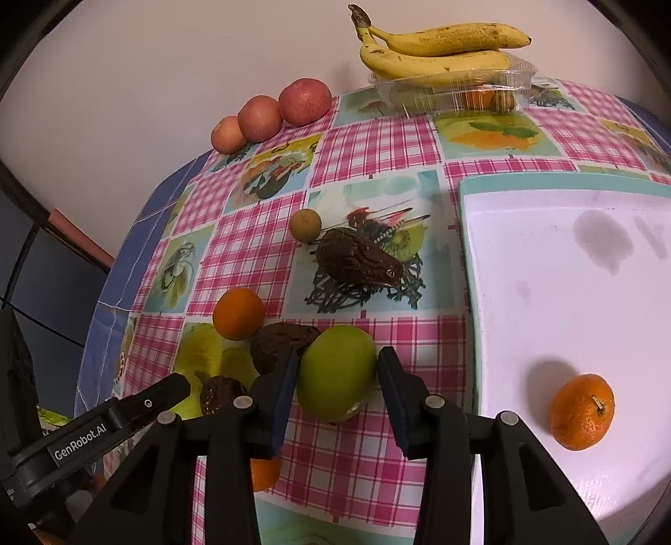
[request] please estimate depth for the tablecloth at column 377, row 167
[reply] Approximately 203 millimetres
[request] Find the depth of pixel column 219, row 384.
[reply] Approximately 139 millimetres
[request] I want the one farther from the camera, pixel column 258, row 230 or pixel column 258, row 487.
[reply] Pixel column 258, row 230
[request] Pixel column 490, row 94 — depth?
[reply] Approximately 170 millimetres
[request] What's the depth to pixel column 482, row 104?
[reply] Approximately 184 millimetres
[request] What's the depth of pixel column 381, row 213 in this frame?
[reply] Approximately 183 millimetres
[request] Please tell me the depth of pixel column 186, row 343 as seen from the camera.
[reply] Approximately 210 millimetres
